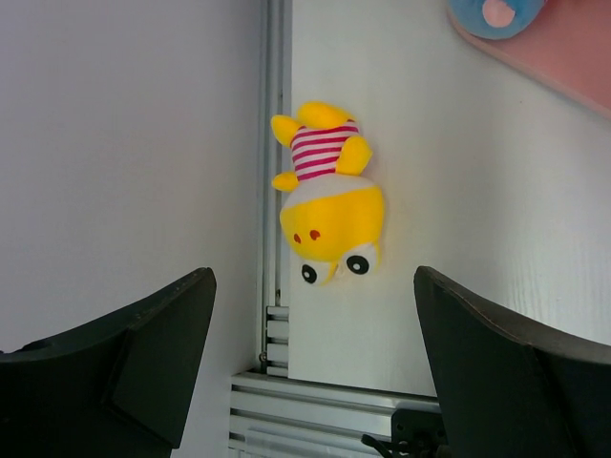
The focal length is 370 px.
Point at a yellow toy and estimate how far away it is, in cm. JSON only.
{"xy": [331, 215], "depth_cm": 36.5}
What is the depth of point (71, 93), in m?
0.312
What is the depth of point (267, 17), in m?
0.564
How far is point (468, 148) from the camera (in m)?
0.395
